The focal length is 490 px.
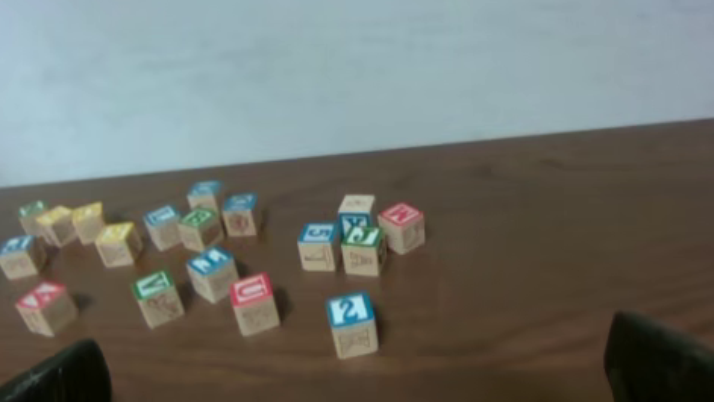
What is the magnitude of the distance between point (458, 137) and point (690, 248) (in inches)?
11.06

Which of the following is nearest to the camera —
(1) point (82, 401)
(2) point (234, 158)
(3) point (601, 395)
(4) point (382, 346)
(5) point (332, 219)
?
(1) point (82, 401)

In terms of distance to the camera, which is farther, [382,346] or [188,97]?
[188,97]

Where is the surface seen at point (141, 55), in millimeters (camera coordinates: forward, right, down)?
(574, -258, -174)

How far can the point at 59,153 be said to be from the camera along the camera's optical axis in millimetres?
645

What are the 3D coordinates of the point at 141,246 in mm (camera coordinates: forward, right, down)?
(486, -216, 45)

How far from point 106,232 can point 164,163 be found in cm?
19.7

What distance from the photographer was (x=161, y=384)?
341 mm

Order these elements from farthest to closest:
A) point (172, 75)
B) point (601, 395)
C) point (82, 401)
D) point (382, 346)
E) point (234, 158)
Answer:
point (234, 158)
point (172, 75)
point (382, 346)
point (601, 395)
point (82, 401)

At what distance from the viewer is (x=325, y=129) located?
61.5 cm

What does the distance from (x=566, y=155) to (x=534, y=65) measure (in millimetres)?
109

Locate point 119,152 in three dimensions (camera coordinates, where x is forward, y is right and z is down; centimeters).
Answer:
(64.1, -31.7, -6.5)

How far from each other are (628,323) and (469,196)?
425mm

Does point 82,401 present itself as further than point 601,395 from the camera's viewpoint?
No

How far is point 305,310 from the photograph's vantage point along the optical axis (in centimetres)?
39.0

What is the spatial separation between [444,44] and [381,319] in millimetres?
335

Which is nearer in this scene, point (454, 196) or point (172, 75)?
point (454, 196)

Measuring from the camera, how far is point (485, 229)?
45.5cm

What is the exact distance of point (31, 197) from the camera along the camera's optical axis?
63.1 centimetres

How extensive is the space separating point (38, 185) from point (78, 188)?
7.6 cm

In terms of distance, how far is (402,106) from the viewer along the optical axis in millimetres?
596

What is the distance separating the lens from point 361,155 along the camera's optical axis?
0.62 meters

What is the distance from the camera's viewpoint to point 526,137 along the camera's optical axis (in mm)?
612
